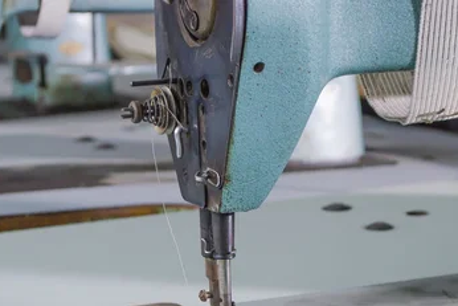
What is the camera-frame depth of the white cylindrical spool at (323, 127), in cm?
279.9
